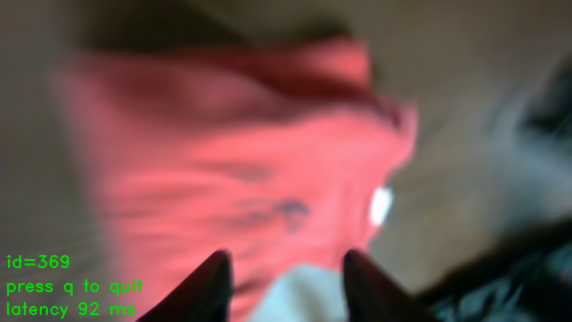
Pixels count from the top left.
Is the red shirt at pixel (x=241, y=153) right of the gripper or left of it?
Left
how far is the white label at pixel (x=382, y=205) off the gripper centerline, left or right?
Right by 3.6 inches
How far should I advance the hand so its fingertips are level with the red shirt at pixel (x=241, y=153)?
5.1 inches
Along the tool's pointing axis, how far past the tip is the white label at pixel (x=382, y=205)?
6.6 inches
